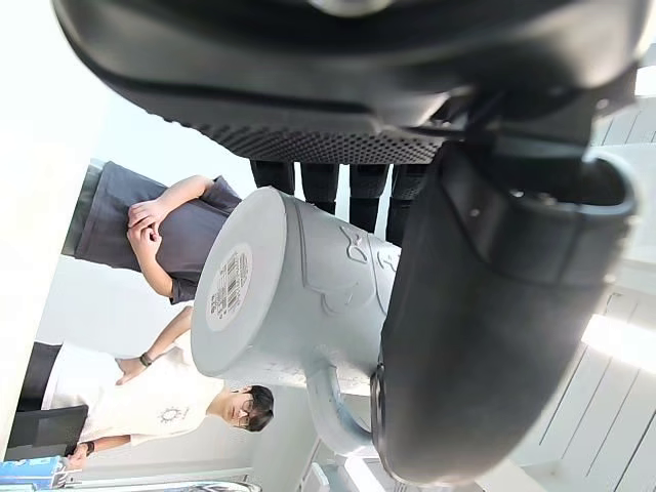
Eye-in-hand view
(1) What's the depth to the spot at (249,330) in mm?
Solution: 82mm
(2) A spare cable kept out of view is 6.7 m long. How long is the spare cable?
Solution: The spare cable is 6.7 m long.
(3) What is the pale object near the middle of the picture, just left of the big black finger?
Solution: It is a light grey mug with a handle.
(4) Kindly provide the distance between the spot at (297,228) and the cup at (287,297). In mm, please.
Solution: 21mm
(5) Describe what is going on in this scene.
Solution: A black robotic hand is holding a light grey mug in a bright, white room. Two people are in the background, one in a dark grey top and one in a white T-shirt, and the view is turned sideways.
(6) I'd like to know the distance between the spot at (249,330) and the spot at (373,387). In mm, please.
Solution: 39mm
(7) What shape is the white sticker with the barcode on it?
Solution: The sticker is round.
(8) The spot at (363,167) or the cup at (287,297): which one is nearer the camera?
Solution: the cup at (287,297)
